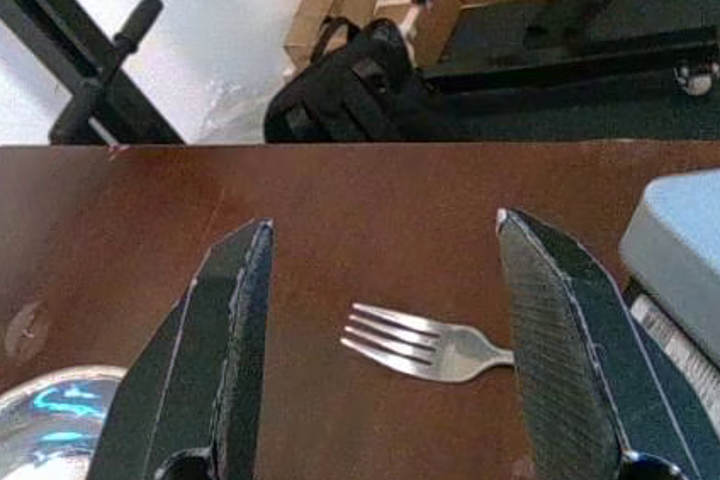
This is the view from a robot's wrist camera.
Q: What's the distance from my viewpoint to the fork?
(A) 25.4 centimetres (B) 12.5 centimetres
A: (A)
Q: open gripper how much for the fork?
(A) 2.3 centimetres (B) 5.1 centimetres
A: (A)
